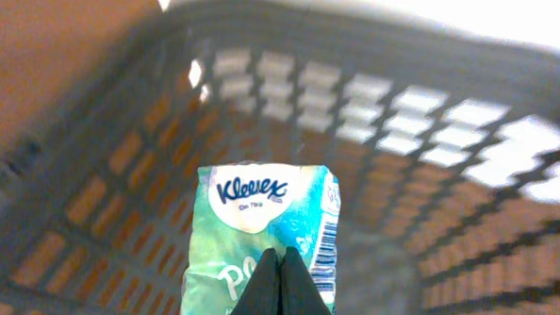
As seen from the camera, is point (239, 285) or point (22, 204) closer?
point (239, 285)

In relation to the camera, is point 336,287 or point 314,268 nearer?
point 314,268

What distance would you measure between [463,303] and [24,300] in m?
0.31

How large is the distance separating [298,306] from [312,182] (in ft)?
0.15

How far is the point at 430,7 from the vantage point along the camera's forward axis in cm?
29.1

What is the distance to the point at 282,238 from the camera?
9.2cm

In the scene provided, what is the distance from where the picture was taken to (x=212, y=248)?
0.10 m

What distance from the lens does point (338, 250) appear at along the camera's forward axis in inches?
14.19

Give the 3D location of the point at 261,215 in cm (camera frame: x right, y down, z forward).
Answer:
(-0.6, 1.8, 9.6)

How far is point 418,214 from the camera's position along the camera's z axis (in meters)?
0.30

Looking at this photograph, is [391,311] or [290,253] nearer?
[290,253]

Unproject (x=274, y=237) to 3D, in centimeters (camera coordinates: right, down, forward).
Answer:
(-0.2, 2.4, 9.3)

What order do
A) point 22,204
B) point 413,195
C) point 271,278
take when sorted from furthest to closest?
1. point 413,195
2. point 22,204
3. point 271,278

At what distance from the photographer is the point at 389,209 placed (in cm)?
31.6

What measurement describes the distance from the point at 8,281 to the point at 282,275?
5.32 inches

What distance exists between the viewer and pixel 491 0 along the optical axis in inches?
10.45

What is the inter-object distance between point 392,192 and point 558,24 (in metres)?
0.20

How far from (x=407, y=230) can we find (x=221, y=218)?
27.9cm

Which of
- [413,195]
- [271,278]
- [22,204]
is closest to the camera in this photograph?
[271,278]

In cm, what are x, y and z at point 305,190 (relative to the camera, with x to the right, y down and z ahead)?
(0.8, 1.0, 9.8)

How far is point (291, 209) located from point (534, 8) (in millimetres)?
305

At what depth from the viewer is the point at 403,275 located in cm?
33.9

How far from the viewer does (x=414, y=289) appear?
1.070 ft
